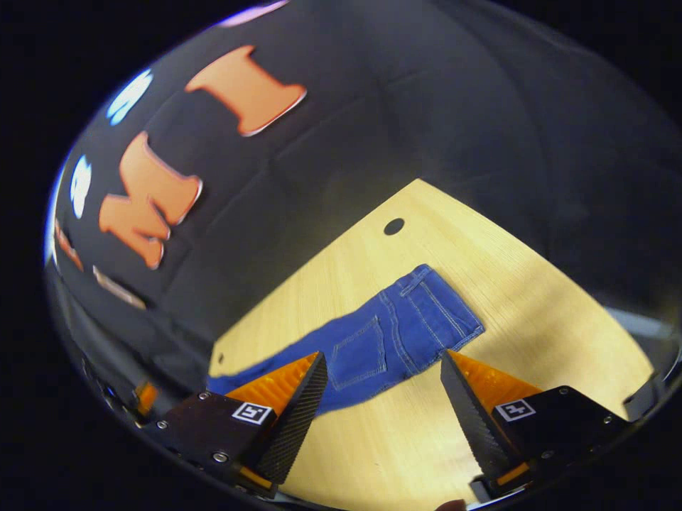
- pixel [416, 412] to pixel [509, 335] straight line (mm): 142
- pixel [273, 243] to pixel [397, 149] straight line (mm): 397
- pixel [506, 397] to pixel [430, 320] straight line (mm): 199
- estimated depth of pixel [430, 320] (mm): 255
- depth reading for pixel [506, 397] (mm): 61
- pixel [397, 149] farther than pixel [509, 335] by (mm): 277
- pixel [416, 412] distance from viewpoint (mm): 184
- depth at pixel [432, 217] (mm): 413
